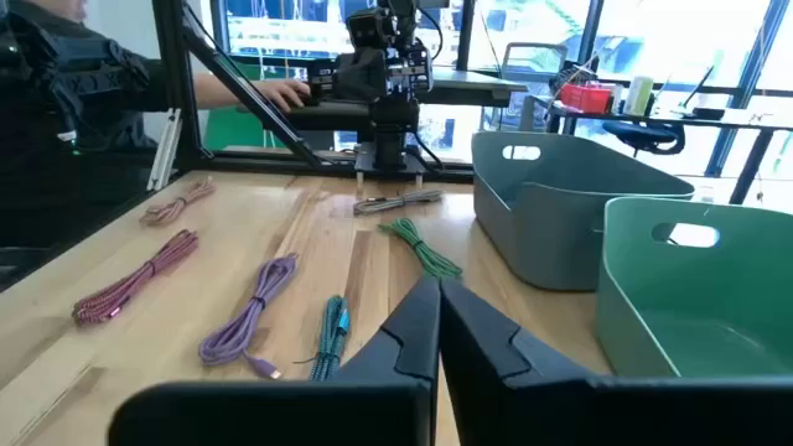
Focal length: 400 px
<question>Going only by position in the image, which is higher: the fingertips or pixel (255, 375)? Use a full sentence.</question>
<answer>In the image, the fingertips appear higher than pixel (255, 375).</answer>
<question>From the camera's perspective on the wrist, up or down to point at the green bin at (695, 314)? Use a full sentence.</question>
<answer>To face the green bin at (695, 314) head-on, the arm should shift in its camera frame down.</answer>
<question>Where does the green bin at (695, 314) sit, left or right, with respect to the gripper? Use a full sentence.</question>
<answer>The green bin at (695, 314) is positioned to the gripper's right.</answer>
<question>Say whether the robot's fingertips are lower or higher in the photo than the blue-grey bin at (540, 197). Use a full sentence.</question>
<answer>In the photo, the robot's fingertips appear lower than the blue-grey bin at (540, 197).</answer>
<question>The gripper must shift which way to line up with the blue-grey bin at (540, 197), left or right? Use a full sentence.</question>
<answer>To bring the tool in line with the blue-grey bin at (540, 197), nudge it right.</answer>
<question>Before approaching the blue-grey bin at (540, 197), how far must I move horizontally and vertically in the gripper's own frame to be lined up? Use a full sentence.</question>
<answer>Aligning the claw with the blue-grey bin at (540, 197) in the tool frame takes 12.2 cm right and 5.6 cm down.</answer>
